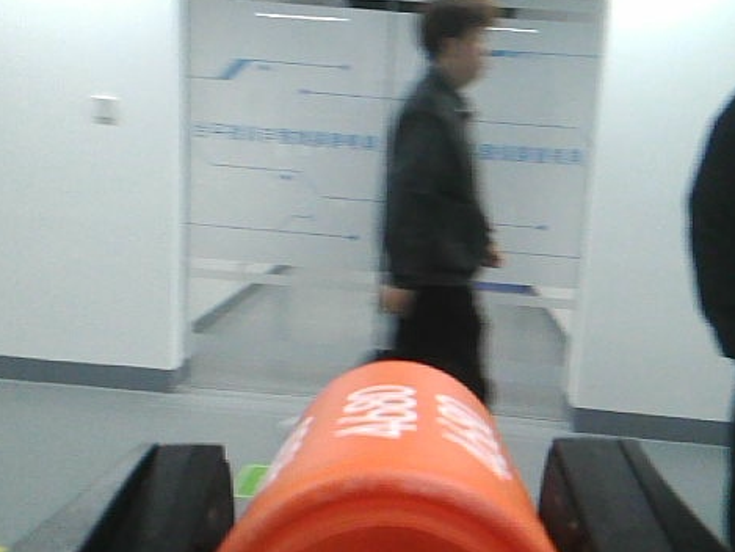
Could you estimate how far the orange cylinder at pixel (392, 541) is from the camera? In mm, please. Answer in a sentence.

Looking through the camera, the orange cylinder at pixel (392, 541) is about 89 millimeters away.

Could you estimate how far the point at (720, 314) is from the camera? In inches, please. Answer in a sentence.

From the lens, the point at (720, 314) is about 52.6 inches away.

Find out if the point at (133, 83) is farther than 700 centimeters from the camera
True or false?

False.

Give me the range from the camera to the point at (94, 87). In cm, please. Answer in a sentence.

From the viewpoint of this photo, the point at (94, 87) is 337.6 centimeters away.

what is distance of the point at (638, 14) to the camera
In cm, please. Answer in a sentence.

The distance between the lens and the point at (638, 14) is 308.2 centimeters.

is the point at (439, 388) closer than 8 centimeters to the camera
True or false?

False.

